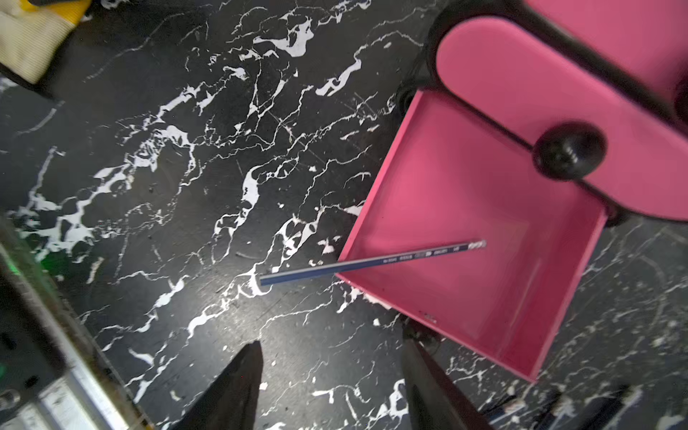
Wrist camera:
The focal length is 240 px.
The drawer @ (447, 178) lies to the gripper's right.
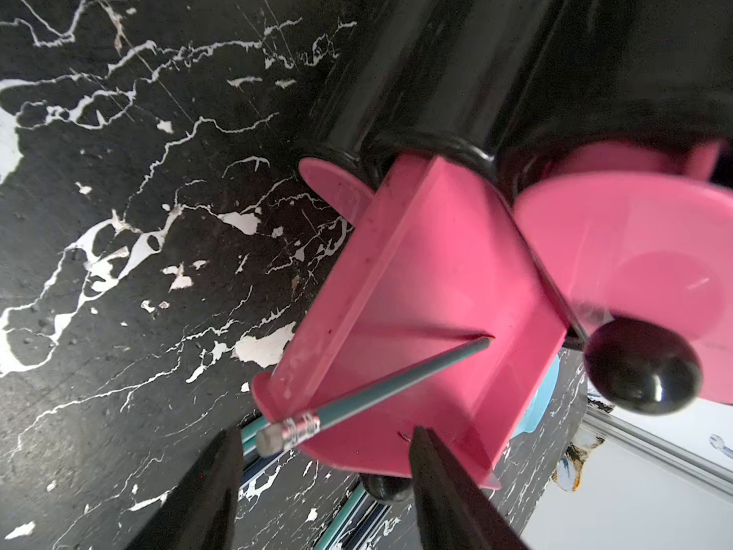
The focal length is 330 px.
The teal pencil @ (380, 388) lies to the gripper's right.
